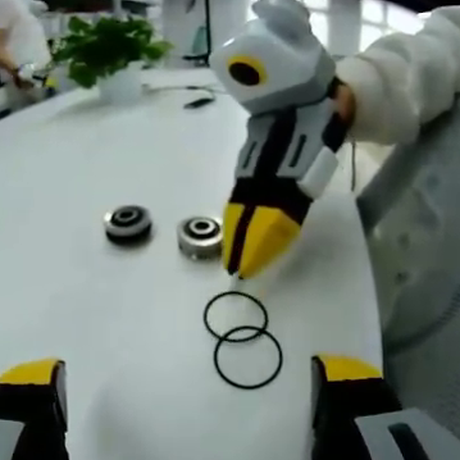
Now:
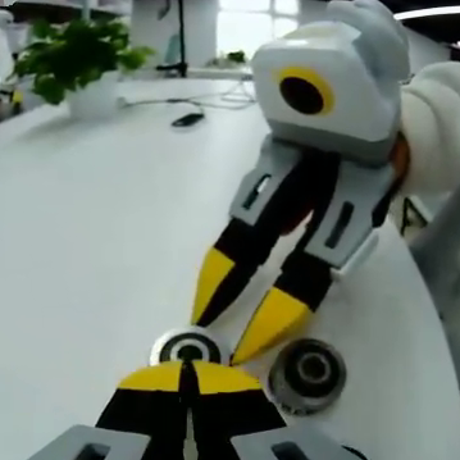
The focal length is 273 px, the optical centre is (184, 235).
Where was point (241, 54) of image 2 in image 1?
hidden
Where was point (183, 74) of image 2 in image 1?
[208, 64]
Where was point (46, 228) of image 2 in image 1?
[78, 172]
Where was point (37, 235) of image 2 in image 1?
[71, 175]
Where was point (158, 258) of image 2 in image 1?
[151, 186]
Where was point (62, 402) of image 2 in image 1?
[73, 255]
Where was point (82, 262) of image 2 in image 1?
[101, 188]
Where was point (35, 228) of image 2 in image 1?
[69, 172]
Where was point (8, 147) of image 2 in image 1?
[46, 123]
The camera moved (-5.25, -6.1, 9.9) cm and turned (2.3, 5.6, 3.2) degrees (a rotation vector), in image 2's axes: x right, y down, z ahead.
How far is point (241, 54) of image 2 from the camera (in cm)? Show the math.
In image 1: hidden, so can't triangulate
Estimated depth ≈ 333.6 cm
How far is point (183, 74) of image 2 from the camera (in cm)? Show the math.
In image 1: (208, 64)
Lens distortion: too large to triangulate
Estimated depth ≈ 178.2 cm
